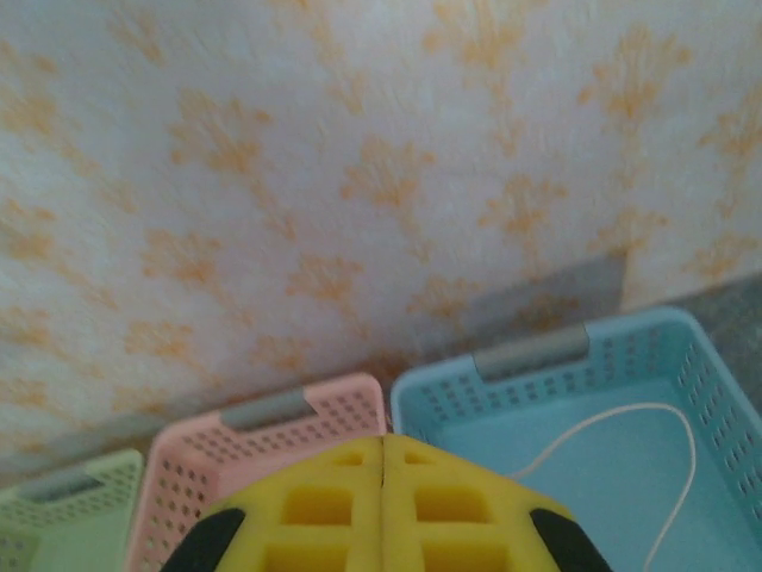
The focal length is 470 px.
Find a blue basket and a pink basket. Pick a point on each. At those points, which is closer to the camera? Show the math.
Blue basket: at (493, 405), depth ≈ 37.3 cm
Pink basket: at (205, 458), depth ≈ 42.7 cm
Compare the depths: 37.3 < 42.7
Closer: blue basket
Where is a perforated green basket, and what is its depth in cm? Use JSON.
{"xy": [64, 521], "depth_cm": 46.6}
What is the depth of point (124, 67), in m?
0.210
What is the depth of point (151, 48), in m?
0.206
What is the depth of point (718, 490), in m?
0.304
